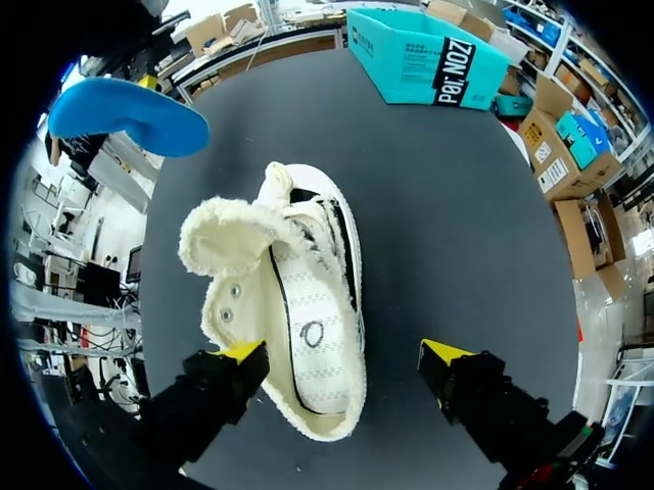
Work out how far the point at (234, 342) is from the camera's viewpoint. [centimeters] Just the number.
12.6
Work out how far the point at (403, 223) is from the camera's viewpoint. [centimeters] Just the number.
22.8
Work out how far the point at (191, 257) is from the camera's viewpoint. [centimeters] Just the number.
9.7
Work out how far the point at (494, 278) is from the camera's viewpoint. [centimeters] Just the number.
20.3
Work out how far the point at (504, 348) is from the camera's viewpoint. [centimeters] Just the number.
18.0
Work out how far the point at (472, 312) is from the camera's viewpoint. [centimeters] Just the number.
19.6
